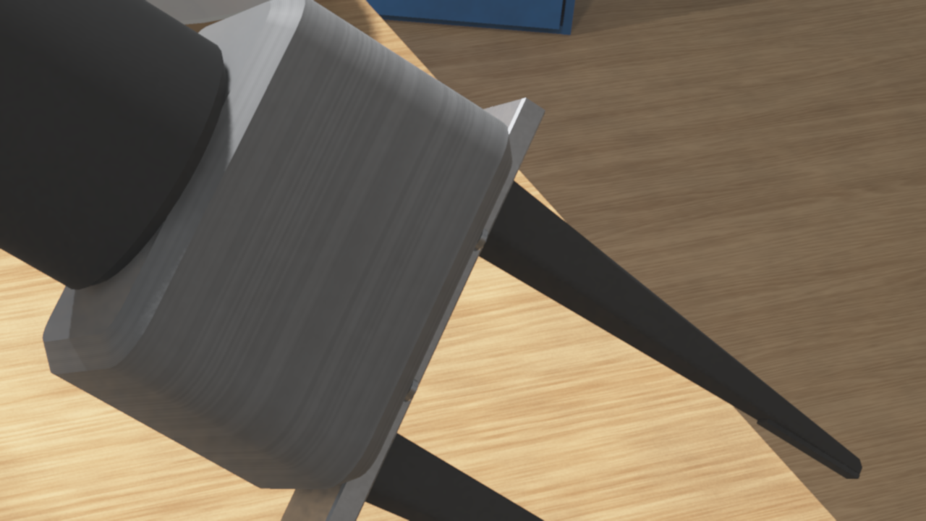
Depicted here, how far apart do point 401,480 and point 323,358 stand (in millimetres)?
38

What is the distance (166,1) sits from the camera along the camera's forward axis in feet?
3.49

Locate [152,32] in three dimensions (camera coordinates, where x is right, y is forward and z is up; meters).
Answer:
(-0.059, 0.501, 0.043)

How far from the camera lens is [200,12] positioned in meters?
1.06

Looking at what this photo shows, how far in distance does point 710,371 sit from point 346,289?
0.10 metres

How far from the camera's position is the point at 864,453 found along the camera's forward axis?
2399mm

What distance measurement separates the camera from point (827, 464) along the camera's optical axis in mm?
591

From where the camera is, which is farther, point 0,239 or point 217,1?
point 217,1

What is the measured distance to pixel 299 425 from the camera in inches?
19.88

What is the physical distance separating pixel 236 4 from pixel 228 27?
1.751 ft

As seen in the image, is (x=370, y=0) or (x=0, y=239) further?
(x=370, y=0)

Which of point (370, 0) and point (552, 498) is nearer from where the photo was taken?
point (552, 498)

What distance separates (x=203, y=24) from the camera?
3.169 ft

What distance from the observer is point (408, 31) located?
3.01 metres

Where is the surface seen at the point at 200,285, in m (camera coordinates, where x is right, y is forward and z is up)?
(-0.049, 0.497, -0.005)

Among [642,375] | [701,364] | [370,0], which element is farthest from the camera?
[370,0]

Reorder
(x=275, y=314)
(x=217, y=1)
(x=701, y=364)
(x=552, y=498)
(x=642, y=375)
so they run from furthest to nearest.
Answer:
(x=217, y=1), (x=642, y=375), (x=552, y=498), (x=701, y=364), (x=275, y=314)

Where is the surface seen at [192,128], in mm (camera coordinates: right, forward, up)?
(-51, 497, 25)

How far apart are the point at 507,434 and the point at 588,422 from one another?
28 millimetres

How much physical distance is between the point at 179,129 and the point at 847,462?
0.591 ft

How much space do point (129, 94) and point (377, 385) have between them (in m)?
0.07

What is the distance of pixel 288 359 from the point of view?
19.84 inches

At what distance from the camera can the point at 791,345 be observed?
2538 millimetres
